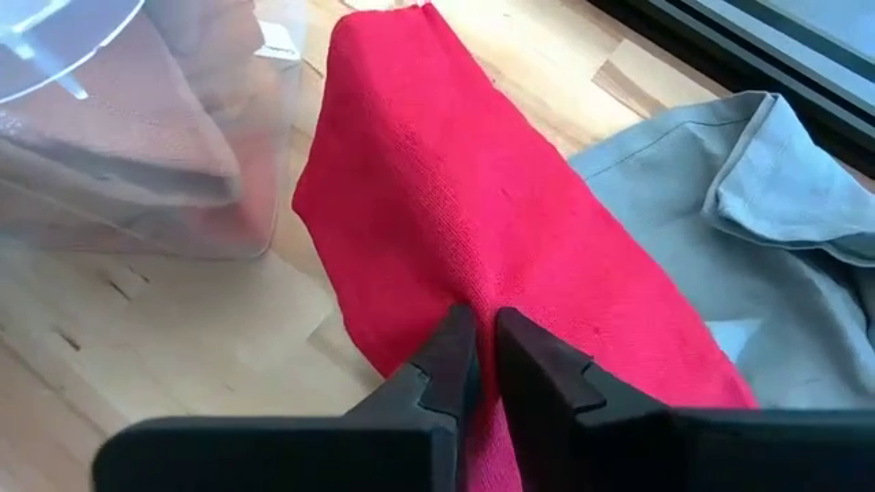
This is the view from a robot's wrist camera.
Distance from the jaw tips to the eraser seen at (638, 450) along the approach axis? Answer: No eraser in view, so I can't say.
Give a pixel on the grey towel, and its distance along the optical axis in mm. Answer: (725, 205), 208 millimetres
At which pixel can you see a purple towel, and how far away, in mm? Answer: I don't see any purple towel in this image.
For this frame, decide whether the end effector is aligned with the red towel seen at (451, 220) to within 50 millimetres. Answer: Yes
